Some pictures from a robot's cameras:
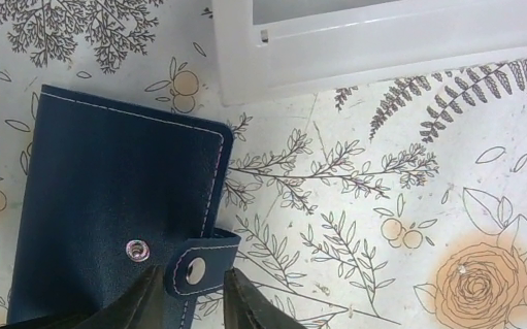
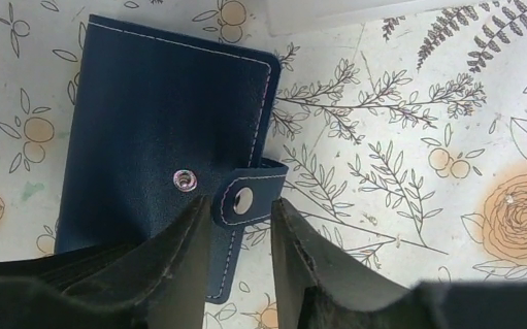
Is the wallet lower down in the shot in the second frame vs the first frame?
No.
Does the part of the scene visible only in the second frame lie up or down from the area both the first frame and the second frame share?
Down.
